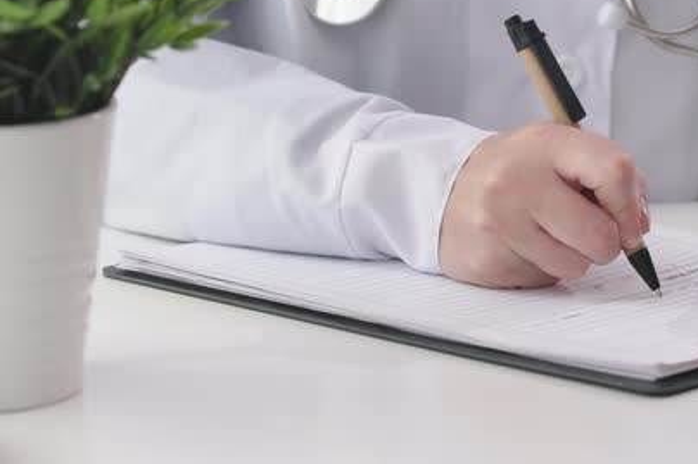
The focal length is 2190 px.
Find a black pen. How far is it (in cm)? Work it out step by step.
Position in the image: (565, 109)
Endpoints: (517, 16), (659, 295)
Size in pixels = sqrt((659 - 517)^2 + (295 - 16)^2) = 313 px
True size ≈ 13.6 cm
Depth = focal length * true size / size in pixels = 2190 * 13.6 / 313 = 95.2 cm
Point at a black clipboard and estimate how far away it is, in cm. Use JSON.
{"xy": [560, 371], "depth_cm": 84.2}
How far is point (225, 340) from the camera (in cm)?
88.7
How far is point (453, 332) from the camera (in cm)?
87.5
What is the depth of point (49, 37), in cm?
74.8
